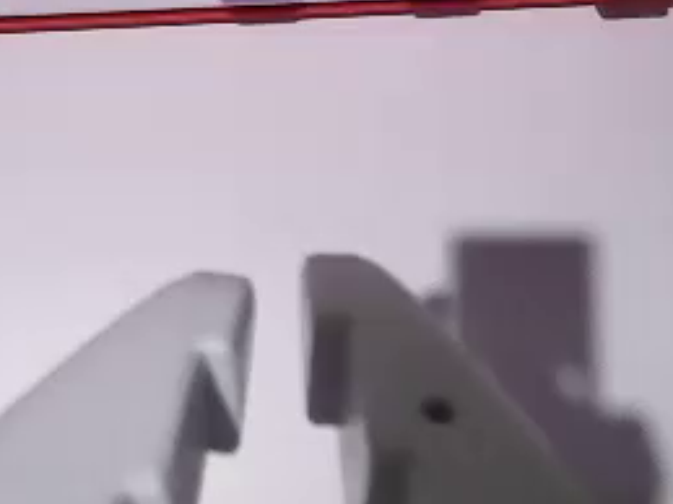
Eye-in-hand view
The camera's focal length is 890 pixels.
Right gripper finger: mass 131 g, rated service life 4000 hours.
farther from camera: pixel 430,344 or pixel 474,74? pixel 474,74
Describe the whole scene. Two pale grey fingers reach up from the bottom of the view over a plain, light surface with a pinkish tint. A dark, soft-edged shadow lies on the right, and a thin red strip with a few dark patches below it runs along the top.
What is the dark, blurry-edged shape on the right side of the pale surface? A shadow
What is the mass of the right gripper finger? 131 g
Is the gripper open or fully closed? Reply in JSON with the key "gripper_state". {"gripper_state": "open"}
